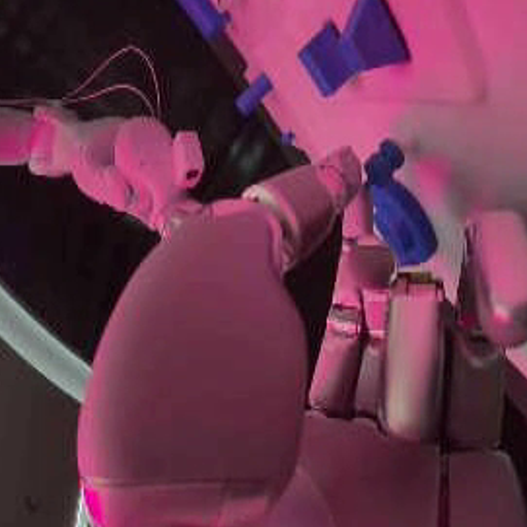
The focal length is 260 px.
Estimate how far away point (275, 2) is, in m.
0.13
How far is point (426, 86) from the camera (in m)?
0.07
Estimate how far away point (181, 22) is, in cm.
49.4
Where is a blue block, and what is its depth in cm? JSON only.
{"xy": [372, 37], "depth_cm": 6.5}
